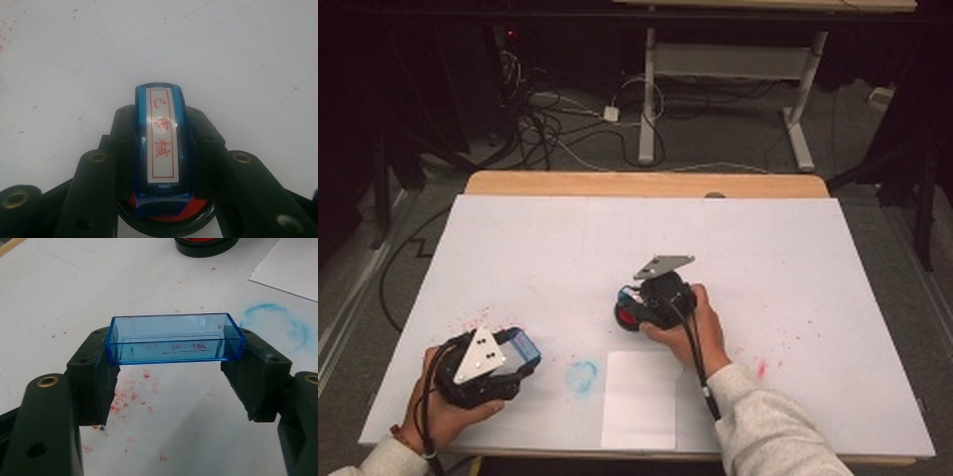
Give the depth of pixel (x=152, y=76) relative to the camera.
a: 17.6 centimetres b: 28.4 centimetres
a

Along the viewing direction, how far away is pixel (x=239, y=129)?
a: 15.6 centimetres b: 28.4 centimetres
a

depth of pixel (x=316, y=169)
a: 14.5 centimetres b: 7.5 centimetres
a

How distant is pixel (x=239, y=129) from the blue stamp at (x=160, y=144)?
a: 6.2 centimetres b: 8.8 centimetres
b

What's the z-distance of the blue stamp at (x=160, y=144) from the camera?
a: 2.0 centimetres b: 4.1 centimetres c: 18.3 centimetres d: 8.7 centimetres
d

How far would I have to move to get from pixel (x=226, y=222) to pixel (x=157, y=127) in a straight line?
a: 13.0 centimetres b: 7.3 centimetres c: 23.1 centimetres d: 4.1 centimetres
d

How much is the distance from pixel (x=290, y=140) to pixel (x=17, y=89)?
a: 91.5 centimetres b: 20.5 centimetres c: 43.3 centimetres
b

